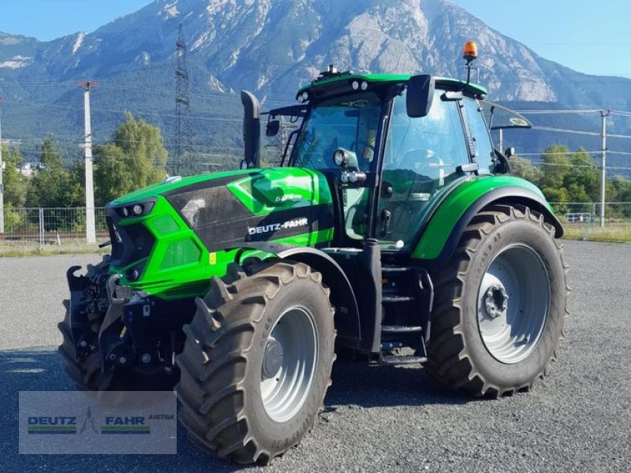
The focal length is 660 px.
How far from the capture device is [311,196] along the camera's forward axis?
17.5ft

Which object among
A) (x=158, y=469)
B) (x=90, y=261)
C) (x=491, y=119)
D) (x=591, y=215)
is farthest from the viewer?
(x=591, y=215)

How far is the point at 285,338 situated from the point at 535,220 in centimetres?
272

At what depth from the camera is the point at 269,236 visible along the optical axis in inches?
200

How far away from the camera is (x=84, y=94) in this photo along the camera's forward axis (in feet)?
129

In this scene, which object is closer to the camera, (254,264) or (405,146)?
(254,264)

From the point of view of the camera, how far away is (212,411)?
392 cm

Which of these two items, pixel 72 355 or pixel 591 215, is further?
pixel 591 215

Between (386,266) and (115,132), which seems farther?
(115,132)

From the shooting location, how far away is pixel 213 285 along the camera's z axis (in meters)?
4.14

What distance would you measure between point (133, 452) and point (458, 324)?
2.64m

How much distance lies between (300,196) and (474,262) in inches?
60.7

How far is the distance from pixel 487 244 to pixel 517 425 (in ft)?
4.84

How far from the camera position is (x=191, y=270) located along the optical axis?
465 cm

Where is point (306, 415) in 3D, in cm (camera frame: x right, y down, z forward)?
(-6, 124, 452)

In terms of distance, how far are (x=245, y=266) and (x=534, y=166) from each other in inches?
2687

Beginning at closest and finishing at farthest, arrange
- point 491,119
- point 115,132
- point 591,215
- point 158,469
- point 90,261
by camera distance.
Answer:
point 158,469 < point 491,119 < point 90,261 < point 591,215 < point 115,132

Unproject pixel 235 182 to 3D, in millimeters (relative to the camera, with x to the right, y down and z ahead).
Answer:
(-605, -408, 4961)

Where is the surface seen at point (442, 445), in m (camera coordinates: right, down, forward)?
(0.89, 1.45, 4.57)

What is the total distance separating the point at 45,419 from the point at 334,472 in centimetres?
245

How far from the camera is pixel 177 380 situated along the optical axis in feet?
17.0

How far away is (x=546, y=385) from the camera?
598 centimetres

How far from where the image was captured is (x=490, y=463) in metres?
4.26
